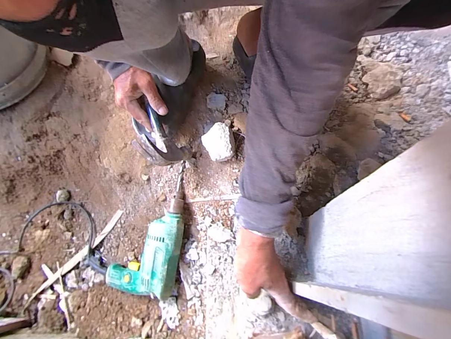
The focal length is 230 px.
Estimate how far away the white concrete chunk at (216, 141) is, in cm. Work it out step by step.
Opposite edges: (218, 122), (218, 161)
Real size ≈ 8.4 cm
Size in pixels = 161 - 122 = 39 px
Depth = focal length · real size / size in pixels = 230 · 8.4 / 39 = 49.5 cm
